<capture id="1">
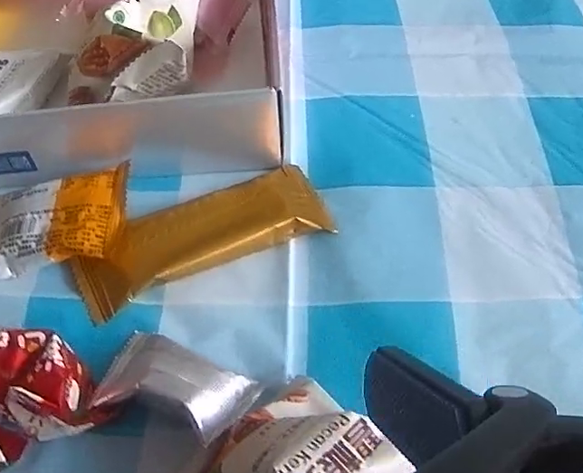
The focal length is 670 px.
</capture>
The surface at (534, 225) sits 272 millimeters from the camera.
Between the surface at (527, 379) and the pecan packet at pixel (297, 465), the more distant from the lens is the surface at (527, 379).
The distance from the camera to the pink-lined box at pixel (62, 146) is 273 millimeters.
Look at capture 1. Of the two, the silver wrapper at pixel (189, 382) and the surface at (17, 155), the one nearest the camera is the silver wrapper at pixel (189, 382).
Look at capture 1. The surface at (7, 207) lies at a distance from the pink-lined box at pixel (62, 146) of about 36 millimeters.
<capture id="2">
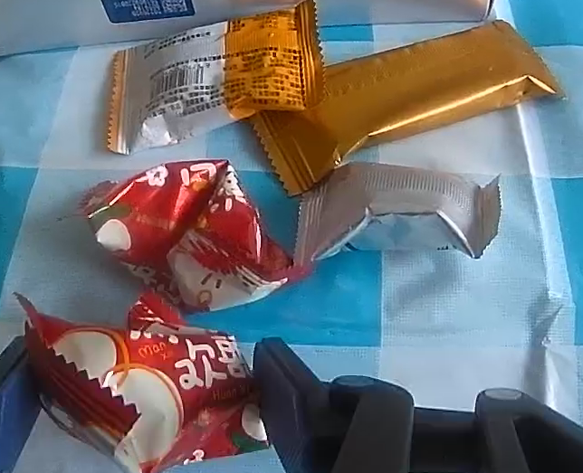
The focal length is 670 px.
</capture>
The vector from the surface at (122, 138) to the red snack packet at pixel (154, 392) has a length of 120 millimeters.
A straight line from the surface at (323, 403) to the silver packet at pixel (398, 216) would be 79 millimeters long.
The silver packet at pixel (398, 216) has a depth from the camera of 170 millimeters.
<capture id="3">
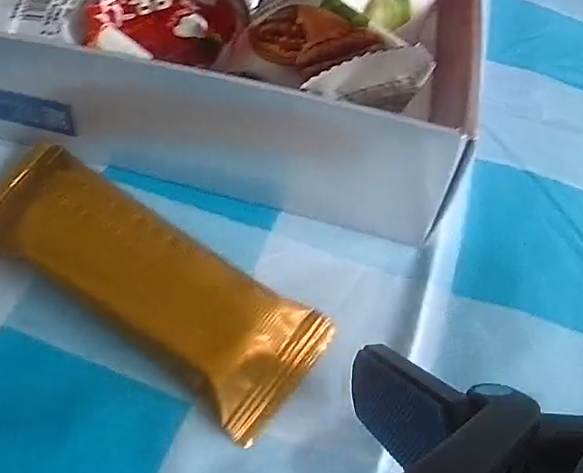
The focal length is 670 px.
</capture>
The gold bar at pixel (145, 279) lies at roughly 166 millimeters from the camera.
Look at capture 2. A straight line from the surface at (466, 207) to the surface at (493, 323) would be 33 millimeters long.
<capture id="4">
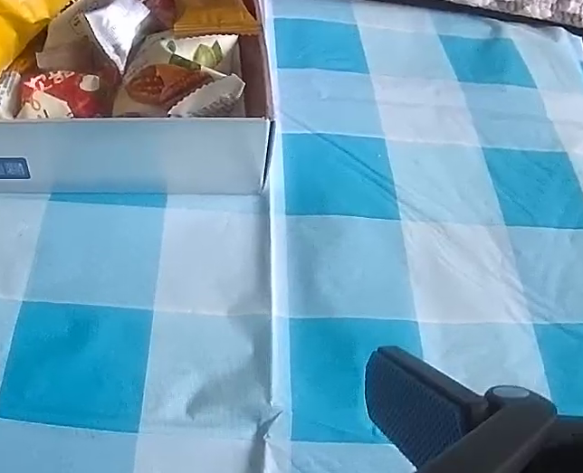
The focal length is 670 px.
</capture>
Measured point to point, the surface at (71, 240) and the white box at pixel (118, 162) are 40 millimeters apart.
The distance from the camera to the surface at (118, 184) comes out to 302 millimeters.
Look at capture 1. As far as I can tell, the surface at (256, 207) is 269 millimeters from the camera.
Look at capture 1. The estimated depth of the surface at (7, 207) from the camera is 273 millimeters.
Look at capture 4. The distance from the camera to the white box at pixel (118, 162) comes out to 291 millimeters.
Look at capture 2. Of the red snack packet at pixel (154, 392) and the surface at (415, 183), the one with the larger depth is the surface at (415, 183).
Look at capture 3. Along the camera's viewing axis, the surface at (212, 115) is 176 millimeters out.
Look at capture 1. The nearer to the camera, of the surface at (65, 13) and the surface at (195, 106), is the surface at (195, 106).
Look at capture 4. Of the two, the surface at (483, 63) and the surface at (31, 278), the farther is the surface at (483, 63).
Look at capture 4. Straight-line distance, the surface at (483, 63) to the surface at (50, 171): 276 millimeters.
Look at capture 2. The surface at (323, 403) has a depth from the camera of 101 millimeters.
